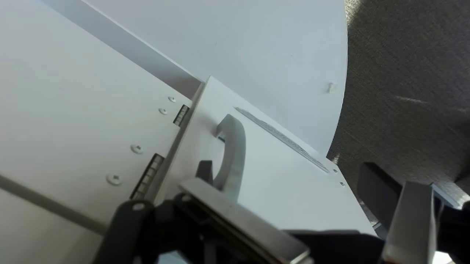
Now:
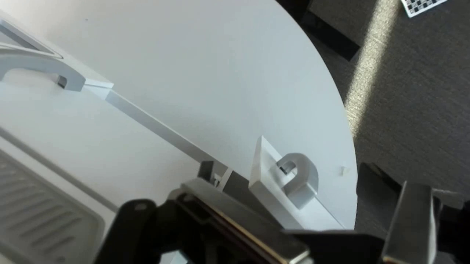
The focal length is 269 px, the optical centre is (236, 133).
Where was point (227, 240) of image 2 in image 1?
on the gripper
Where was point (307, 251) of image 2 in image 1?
on the gripper
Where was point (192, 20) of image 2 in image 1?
out of view
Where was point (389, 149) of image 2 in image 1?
[374, 55]
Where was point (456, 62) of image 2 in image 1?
out of view
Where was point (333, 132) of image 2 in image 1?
[326, 42]
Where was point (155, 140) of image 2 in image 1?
[96, 50]
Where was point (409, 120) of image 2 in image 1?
[403, 23]
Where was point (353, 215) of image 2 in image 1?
[331, 133]
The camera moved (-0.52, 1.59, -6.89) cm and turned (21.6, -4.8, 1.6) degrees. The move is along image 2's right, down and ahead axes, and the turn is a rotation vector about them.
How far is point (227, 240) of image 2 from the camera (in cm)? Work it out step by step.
Match in image 1: it moves with the camera, so can't triangulate
Depth: about 8.7 cm
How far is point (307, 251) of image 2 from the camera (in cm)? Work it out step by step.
Match in image 1: it moves with the camera, so can't triangulate
Depth: about 7.1 cm
